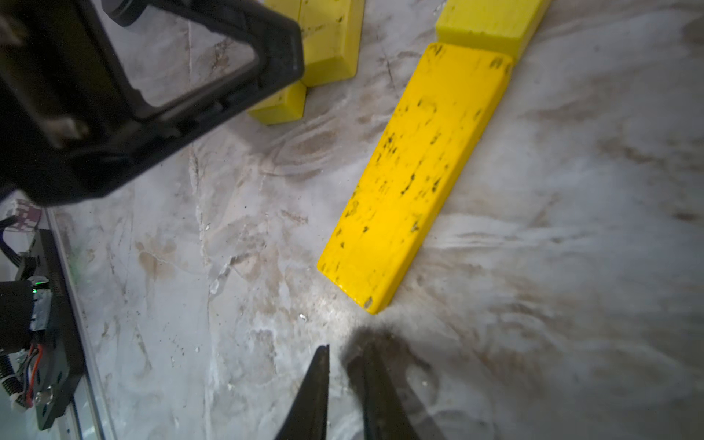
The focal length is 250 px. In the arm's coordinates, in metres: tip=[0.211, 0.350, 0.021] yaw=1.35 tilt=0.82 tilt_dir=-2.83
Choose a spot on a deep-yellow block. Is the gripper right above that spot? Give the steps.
Deep-yellow block: at (279, 109)
Going straight down, the gripper lands at: (355, 355)
Error right in the image ≈ -0.034 m
Error up in the image ≈ 0.106 m
Image right, in the arm's axes = (cos(yaw), sin(yaw)) = (cos(1.35), sin(1.35)) = (0.219, 0.976)
Image up, in the arm's axes = (-sin(yaw), cos(yaw)) = (-0.976, 0.219)
Move = error right × image right + error up × image up = -0.034 × (0.219, 0.976) + 0.106 × (-0.976, 0.219) = (-0.111, -0.010) m
New position = tip + move = (0.211, 0.350) + (-0.111, -0.010) = (0.100, 0.340) m
Length of the move = √((-0.111)² + (-0.010)²) = 0.111 m
Lined up (within 0.02 m)? 0.111 ≥ 0.02, so no
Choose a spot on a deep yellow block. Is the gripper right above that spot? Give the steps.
Deep yellow block: at (328, 19)
Going straight down, the gripper lands at: (355, 355)
Error right in the image ≈ -0.003 m
Error up in the image ≈ 0.138 m
Image right, in the arm's axes = (cos(yaw), sin(yaw)) = (cos(1.35), sin(1.35)) = (0.219, 0.976)
Image up, in the arm's axes = (-sin(yaw), cos(yaw)) = (-0.976, 0.219)
Move = error right × image right + error up × image up = -0.003 × (0.219, 0.976) + 0.138 × (-0.976, 0.219) = (-0.135, 0.027) m
New position = tip + move = (0.211, 0.350) + (-0.135, 0.027) = (0.076, 0.377) m
Length of the move = √((-0.135)² + 0.027²) = 0.138 m
Lined up (within 0.02 m)? 0.138 ≥ 0.02, so no
